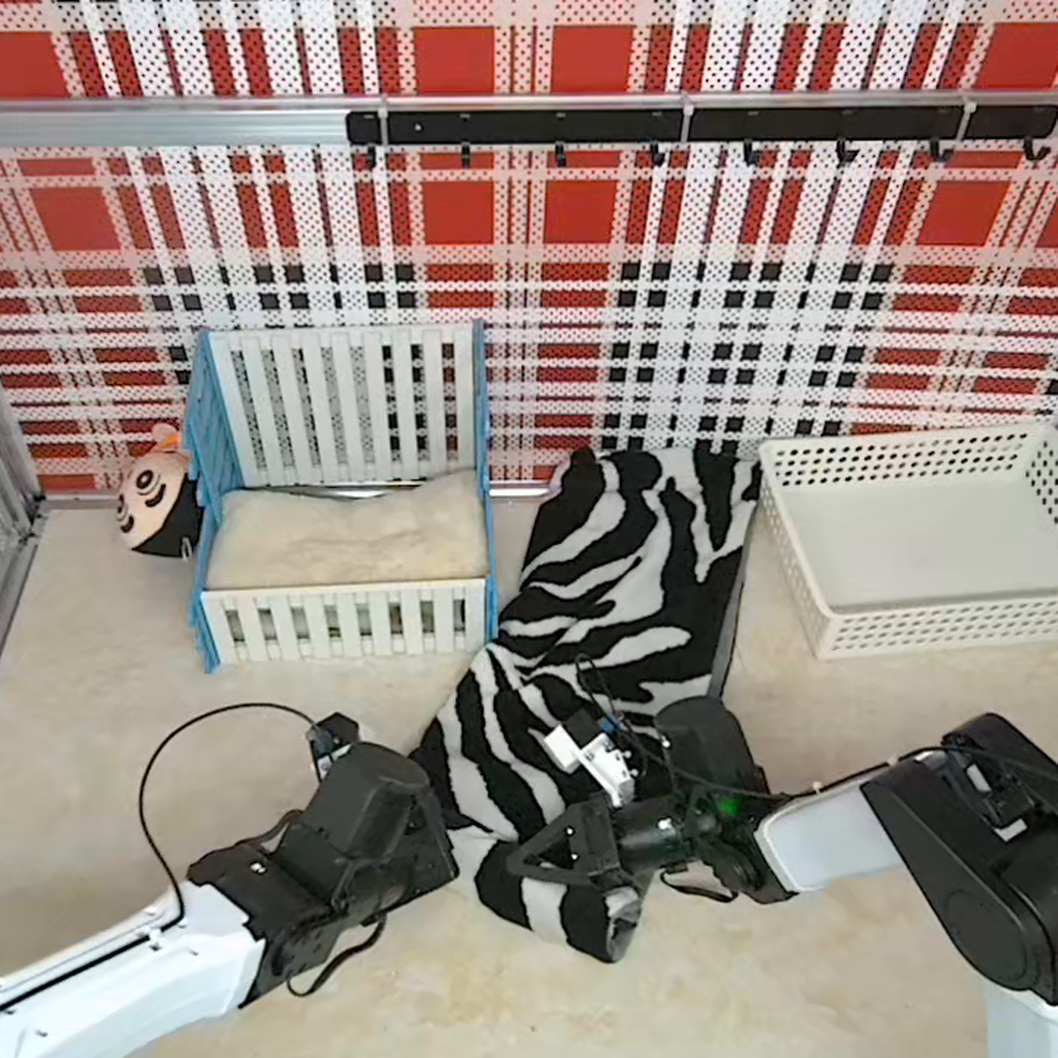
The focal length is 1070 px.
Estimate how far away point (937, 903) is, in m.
0.570
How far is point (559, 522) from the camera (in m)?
1.212
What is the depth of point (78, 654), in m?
1.107
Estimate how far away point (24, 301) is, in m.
1.097
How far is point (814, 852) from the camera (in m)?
0.711
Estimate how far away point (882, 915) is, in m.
0.919
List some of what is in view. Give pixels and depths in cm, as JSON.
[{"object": "white plastic basket", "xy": [1036, 560], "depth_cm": 118.2}, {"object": "black hook rail", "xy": [947, 126], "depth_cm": 90.6}, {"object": "panda plush toy", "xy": [157, 507], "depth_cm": 111.3}]
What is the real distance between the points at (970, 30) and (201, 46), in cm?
63.1
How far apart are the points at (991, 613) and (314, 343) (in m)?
0.732
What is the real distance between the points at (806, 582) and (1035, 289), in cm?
37.7
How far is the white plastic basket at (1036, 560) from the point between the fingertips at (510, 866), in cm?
70.1
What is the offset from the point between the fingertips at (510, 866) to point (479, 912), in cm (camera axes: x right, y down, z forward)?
-2.6, 3.9, 0.2
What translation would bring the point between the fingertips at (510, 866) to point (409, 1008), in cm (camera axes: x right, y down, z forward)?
-8.3, 10.8, -3.1
